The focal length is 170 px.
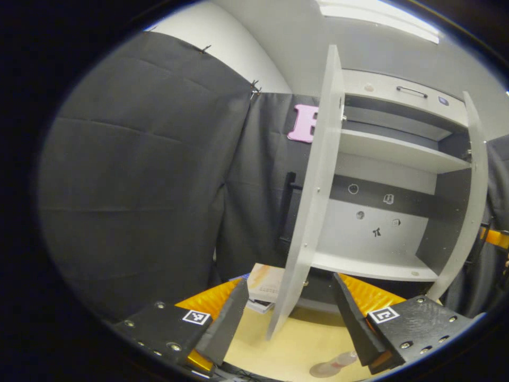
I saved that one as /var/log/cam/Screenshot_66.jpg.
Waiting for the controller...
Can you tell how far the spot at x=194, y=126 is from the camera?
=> 857 millimetres from the camera.
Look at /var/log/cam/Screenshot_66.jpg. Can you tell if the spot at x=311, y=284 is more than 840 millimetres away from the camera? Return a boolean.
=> False
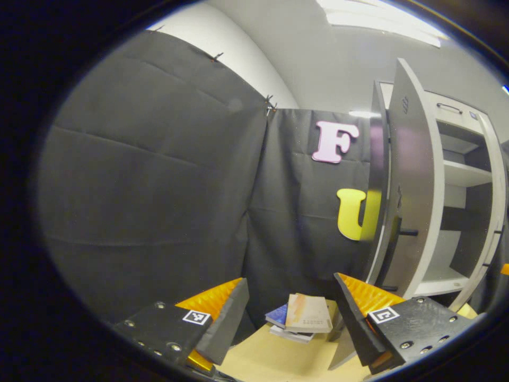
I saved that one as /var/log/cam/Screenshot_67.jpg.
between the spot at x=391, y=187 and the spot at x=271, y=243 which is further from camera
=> Farther: the spot at x=271, y=243
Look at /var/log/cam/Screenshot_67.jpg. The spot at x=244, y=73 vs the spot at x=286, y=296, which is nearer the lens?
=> The spot at x=286, y=296, by the look of it.
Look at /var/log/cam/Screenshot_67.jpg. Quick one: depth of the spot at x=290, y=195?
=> I'd say 956 millimetres.
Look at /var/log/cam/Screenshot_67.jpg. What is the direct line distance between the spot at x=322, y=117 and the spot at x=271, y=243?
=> It's about 1007 millimetres.
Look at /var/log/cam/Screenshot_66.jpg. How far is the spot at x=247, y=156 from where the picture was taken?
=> Looks like 1096 millimetres.
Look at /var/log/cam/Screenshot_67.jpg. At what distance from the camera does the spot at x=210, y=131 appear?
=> Approximately 781 millimetres.
